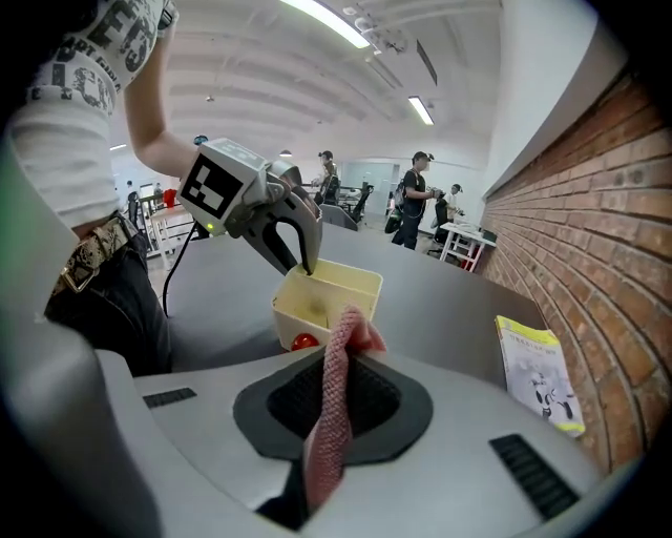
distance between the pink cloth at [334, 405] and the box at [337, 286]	0.149 metres.
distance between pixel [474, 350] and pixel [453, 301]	0.156 metres.
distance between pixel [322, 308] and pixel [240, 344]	0.141 metres.
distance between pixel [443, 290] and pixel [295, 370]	0.456 metres.
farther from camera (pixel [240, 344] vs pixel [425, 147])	Pixel [425, 147].
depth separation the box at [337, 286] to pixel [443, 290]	0.183 metres.
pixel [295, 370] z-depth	0.066 metres.
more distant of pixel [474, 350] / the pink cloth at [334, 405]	Pixel [474, 350].
